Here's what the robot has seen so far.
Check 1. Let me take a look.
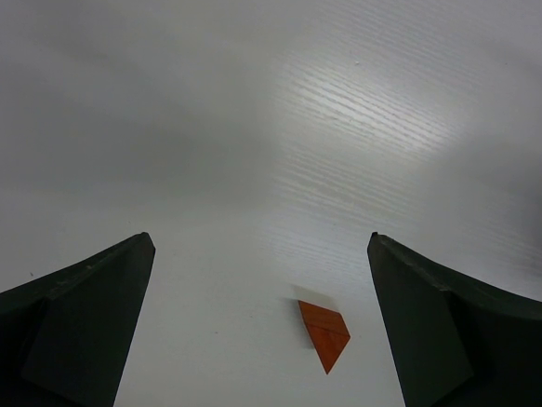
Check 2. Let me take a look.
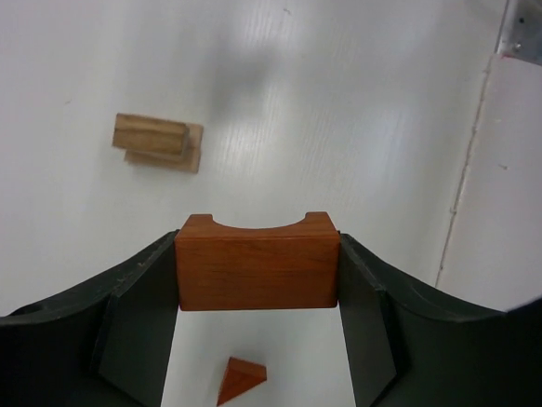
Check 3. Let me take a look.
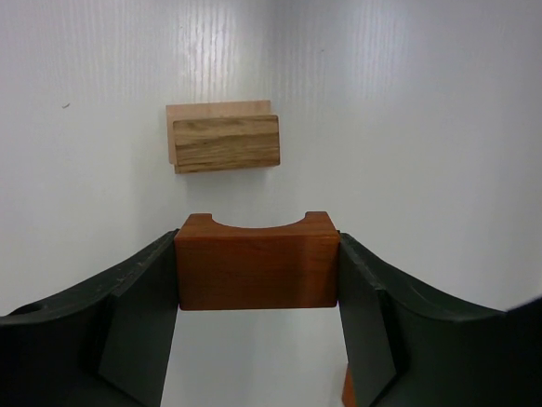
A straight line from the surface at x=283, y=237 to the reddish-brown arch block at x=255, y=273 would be 0.7in long.
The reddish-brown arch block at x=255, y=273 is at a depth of 5.2in.
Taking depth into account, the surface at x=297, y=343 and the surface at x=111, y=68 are 10.7in apart.
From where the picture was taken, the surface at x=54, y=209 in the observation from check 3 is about 10.7in away.
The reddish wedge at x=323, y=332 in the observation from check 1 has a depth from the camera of 11.2in.
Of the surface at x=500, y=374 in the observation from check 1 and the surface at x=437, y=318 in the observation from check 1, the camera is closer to the surface at x=500, y=374 in the observation from check 1.
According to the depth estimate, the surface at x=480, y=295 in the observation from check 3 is 13.8in from the camera.
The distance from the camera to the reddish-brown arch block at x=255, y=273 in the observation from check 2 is 5.2in.
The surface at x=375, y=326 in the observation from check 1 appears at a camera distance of 12.6in.
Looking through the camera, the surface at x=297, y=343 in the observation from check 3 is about 13.0in away.
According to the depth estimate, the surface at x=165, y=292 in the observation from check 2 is 4.8in from the camera.
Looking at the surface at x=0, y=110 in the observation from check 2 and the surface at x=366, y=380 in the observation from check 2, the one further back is the surface at x=0, y=110 in the observation from check 2.
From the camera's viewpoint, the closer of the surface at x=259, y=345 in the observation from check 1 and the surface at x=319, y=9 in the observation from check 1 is the surface at x=319, y=9 in the observation from check 1.
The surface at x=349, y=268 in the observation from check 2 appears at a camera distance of 4.6in.
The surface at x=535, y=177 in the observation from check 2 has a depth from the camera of 16.0in.
